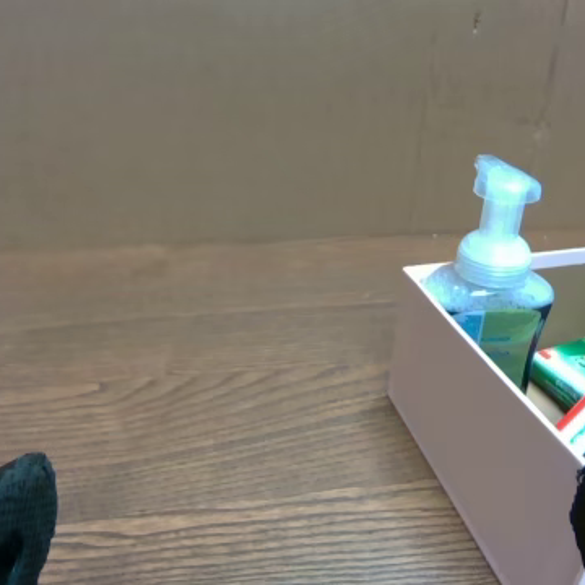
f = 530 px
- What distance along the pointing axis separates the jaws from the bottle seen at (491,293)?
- Estimated 20.3 cm.
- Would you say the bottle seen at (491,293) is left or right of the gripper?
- Right, judging by the image.
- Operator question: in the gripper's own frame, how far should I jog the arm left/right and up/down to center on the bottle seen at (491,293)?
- The gripper should go 10.0 cm to the right and 6.1 cm down.
